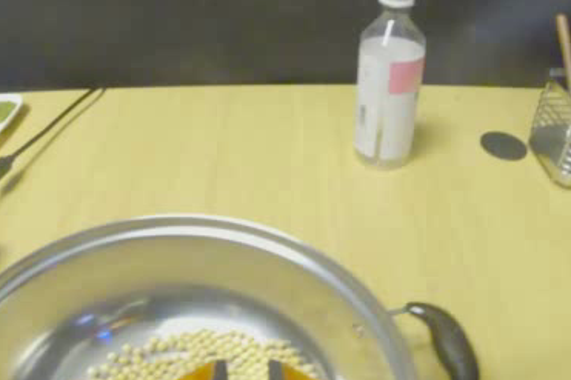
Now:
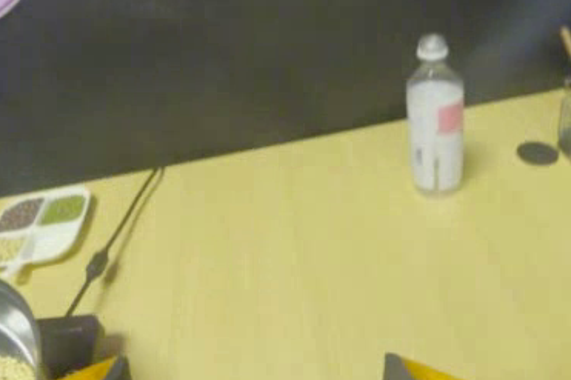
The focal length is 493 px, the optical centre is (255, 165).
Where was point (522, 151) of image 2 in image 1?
[487, 140]
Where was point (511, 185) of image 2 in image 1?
[464, 172]
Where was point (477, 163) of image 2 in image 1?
[431, 141]
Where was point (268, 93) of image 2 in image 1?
[223, 28]
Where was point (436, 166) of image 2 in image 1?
[380, 131]
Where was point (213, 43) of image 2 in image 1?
out of view
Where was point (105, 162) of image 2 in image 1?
[50, 75]
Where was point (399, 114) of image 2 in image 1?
[352, 68]
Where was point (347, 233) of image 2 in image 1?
[260, 184]
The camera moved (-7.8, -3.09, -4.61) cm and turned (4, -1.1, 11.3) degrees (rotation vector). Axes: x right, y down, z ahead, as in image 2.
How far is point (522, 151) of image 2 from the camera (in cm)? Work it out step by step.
Same point in image 1: (487, 140)
Lens distortion: too large to triangulate
Depth ≈ 56.6 cm
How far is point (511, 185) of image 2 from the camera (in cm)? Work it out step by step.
Same point in image 1: (464, 172)
Lens distortion: too large to triangulate
Depth ≈ 52.1 cm
